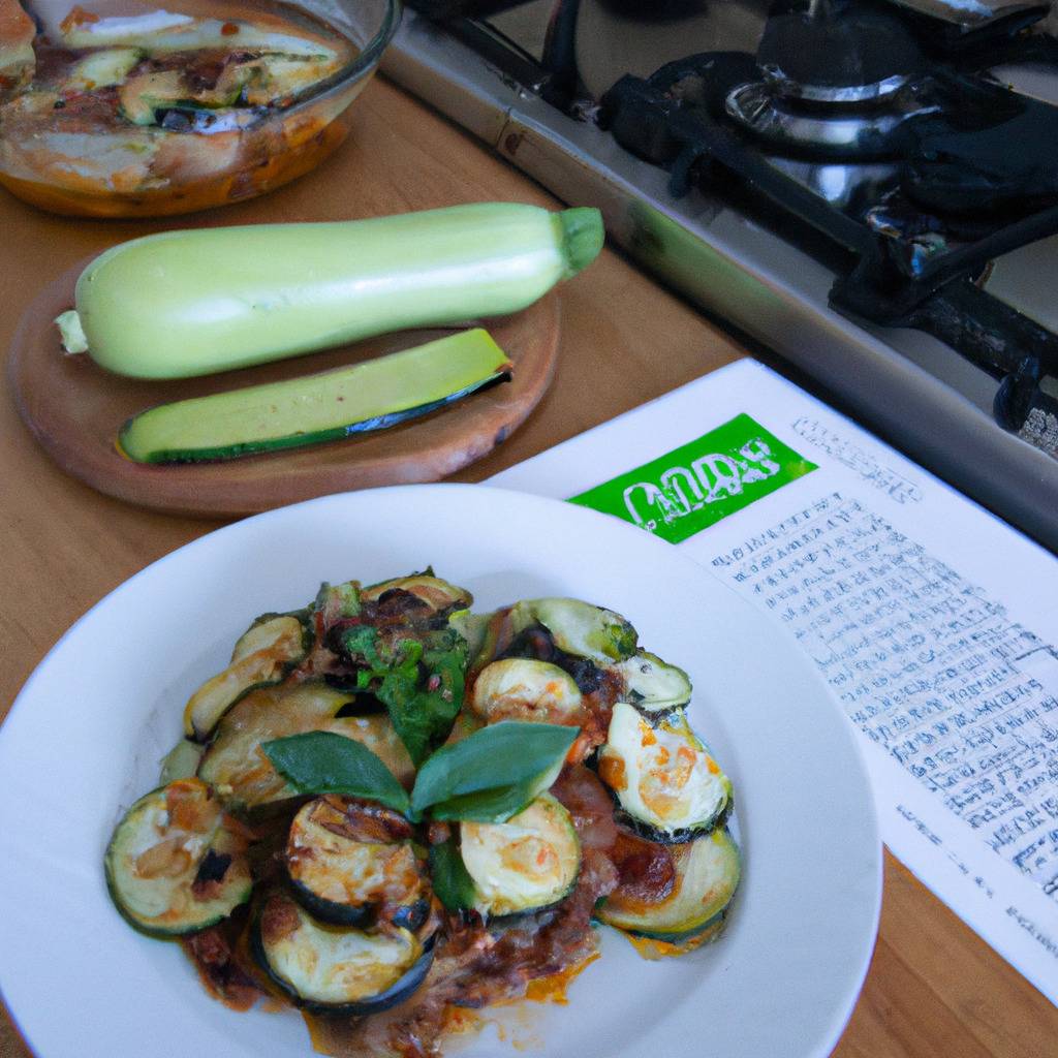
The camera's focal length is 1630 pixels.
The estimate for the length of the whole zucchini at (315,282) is 19.9 cm.
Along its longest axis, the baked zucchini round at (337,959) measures 4.6 cm.
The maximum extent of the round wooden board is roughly 18.1 cm.
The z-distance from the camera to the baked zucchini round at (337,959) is 42.6 cm.
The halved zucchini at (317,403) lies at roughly 57.4 cm from the camera.
